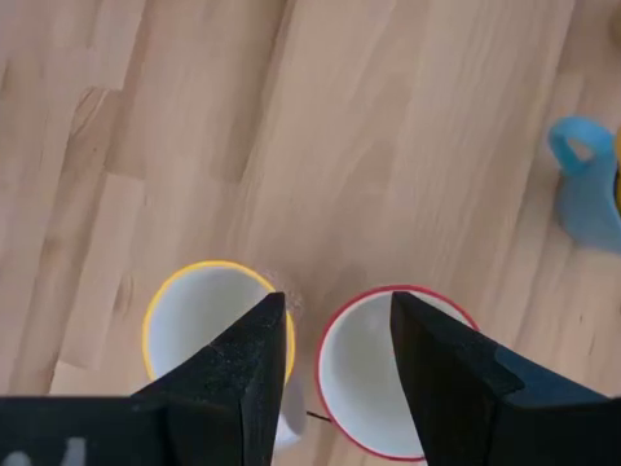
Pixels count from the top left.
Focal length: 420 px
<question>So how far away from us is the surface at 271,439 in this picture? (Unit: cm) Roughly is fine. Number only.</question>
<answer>8</answer>
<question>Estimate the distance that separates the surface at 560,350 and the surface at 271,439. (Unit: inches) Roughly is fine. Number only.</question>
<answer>13</answer>
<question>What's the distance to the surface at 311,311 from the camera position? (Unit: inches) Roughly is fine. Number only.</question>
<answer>13</answer>
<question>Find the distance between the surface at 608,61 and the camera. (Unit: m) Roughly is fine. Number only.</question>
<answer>0.33</answer>
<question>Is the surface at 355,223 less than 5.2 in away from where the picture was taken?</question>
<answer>no</answer>
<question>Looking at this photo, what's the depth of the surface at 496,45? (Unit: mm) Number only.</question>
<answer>302</answer>
